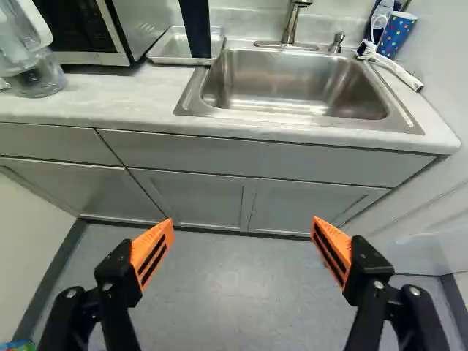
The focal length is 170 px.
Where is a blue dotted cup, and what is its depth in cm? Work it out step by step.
Location: (397, 34)
Opposite edges: (385, 28), (406, 39)
Apparent size = sqrt((406 - 385)^2 + (39 - 28)^2) = 24 px
Physical size ≈ 7.9 cm
Distance = focal length * physical size / apparent size = 170 * 7.9 / 24 = 56.0 cm
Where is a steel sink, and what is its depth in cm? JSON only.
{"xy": [292, 80], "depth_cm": 74.0}
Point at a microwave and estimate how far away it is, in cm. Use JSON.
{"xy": [110, 29], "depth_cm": 41.9}
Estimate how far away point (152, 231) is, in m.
0.151
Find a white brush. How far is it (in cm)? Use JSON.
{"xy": [391, 66], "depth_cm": 59.3}
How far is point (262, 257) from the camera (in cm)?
103.7
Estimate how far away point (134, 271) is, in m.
0.118
